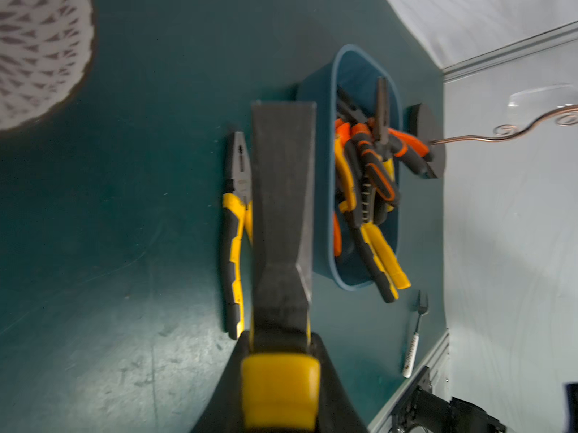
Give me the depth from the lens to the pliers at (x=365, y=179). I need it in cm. 29.0
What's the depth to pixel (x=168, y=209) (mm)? 190
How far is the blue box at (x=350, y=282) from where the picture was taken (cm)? 27.3
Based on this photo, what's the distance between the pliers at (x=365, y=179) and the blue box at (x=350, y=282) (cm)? 11.3
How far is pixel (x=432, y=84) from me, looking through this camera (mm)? 638
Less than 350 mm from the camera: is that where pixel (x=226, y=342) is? yes
